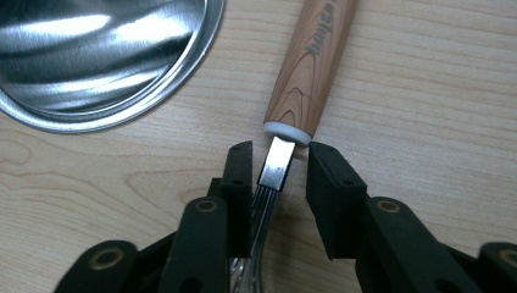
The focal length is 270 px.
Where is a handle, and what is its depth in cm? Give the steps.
Pixel: (322, 31)
Edge pixels: (285, 58), (334, 75)
Size in the image = √((334 - 285)² + (75 - 58)²) = 52 px
Physical size ≈ 2.1 cm
Depth = focal length · physical size / size in the image = 270 · 2.1 / 52 = 10.9 cm
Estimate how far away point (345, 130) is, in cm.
11.9
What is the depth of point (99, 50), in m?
0.131
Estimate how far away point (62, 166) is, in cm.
12.8
